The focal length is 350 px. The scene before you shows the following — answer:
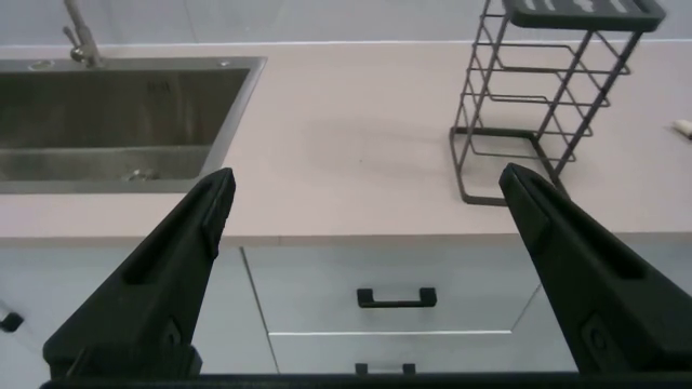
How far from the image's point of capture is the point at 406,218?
0.38 metres

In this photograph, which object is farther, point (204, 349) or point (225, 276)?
point (204, 349)

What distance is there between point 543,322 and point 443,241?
248 mm

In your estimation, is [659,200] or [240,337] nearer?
[659,200]

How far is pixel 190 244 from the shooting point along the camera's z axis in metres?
0.09

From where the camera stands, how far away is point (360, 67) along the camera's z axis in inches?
26.91

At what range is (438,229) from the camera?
366 mm

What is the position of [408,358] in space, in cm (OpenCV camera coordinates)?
(10.7, 25.8, 56.8)

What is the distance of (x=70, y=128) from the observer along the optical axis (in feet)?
2.51

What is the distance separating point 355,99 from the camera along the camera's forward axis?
578 mm

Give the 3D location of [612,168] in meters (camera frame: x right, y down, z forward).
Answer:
(0.340, -0.039, 0.434)

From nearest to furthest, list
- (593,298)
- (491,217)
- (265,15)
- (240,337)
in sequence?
(593,298) < (491,217) < (240,337) < (265,15)

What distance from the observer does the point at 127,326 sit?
67 mm

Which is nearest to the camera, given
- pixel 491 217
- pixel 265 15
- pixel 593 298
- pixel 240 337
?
pixel 593 298

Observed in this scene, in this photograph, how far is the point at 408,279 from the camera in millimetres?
413

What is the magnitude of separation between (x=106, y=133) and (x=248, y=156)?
504 millimetres

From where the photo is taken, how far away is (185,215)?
10.1cm

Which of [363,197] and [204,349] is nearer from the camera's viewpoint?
[363,197]

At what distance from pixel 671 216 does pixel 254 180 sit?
0.46 meters

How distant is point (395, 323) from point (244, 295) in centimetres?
20.8

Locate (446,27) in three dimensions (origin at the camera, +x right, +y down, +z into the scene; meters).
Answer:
(0.232, -0.382, 0.776)

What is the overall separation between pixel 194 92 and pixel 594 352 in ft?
2.53

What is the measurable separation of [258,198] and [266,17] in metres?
0.55
